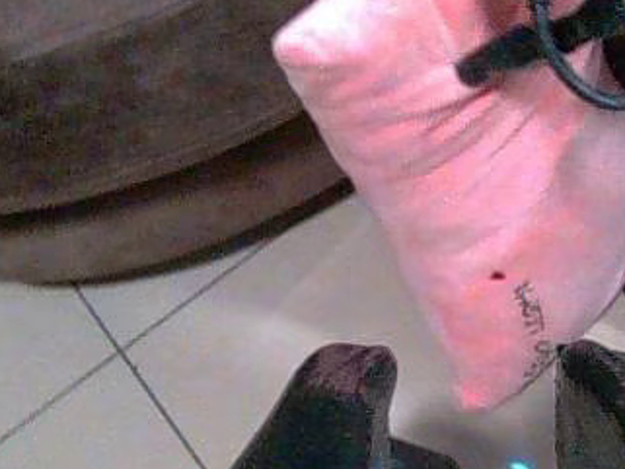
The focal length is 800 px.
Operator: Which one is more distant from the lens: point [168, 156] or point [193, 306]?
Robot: Point [193, 306]
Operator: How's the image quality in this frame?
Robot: It's grainy and soft, with little fine detail.
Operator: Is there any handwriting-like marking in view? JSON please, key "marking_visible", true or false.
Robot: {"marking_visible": true}
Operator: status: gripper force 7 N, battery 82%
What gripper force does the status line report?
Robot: 7 N
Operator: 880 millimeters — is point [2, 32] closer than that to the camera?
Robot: Yes
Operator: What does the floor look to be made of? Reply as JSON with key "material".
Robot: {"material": "tile"}
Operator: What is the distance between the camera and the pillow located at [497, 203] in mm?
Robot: 443 millimeters
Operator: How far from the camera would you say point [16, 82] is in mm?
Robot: 411 millimeters
